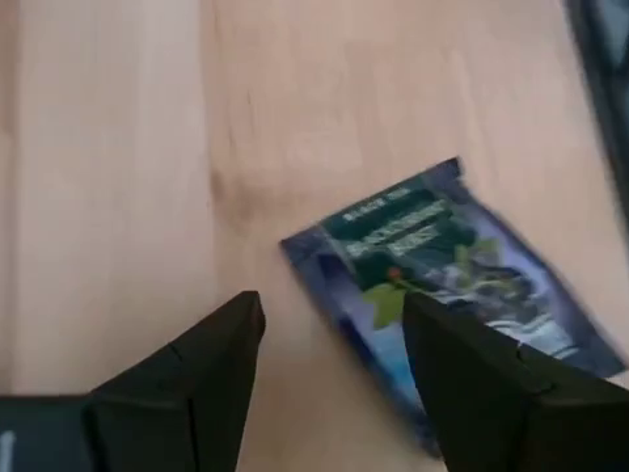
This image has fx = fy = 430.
[request] Estimate the distance between the camera and the blue sachet near <447, 282>. Use inches. A rough figure will do. Write numbers in words.
[reply] Four inches.
[request] the depth at the point at <617, 147> in inches? A rough figure will do. Write numbers in words.
[reply] Six inches.
[request] What depth does the camera see the point at <541, 240> at in inches? A rough figure will do. Write numbers in words.
[reply] Five inches.
[request] Which is nearest the camera out of the point at <113, 383> and the point at <444, 300>?
[reply] The point at <113, 383>.
[request] Camera-to-point at <573, 96> range in inches? A rough figure will do. Write numbers in words.
[reply] Six inches.
